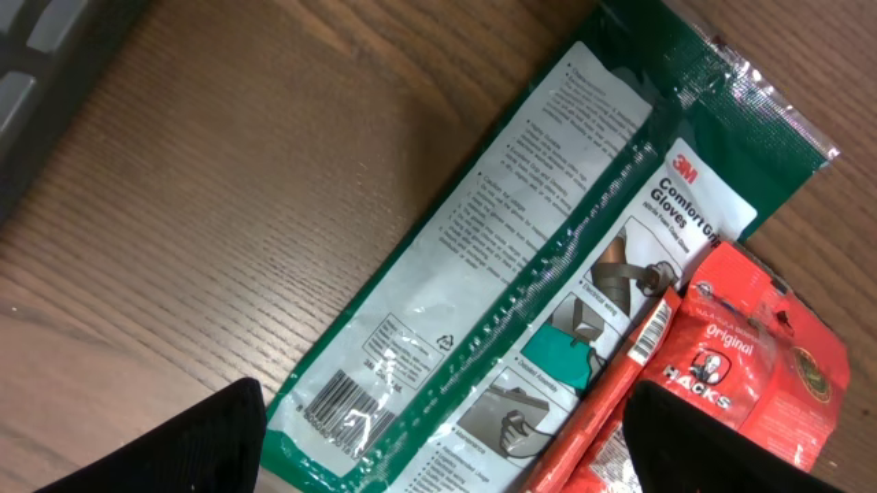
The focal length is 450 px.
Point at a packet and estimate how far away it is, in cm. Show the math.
Location: (650, 151)
Endpoints: (440, 201), (606, 362)
Size in pixels = √((606 - 440)² + (362 - 201)²) = 231 px
True size ≈ 11.5 cm
Distance from the camera = focal length · true size / size in pixels = 450 · 11.5 / 231 = 22.4 cm
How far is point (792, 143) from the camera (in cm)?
21.8
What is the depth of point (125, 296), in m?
0.22
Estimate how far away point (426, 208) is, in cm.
22.3
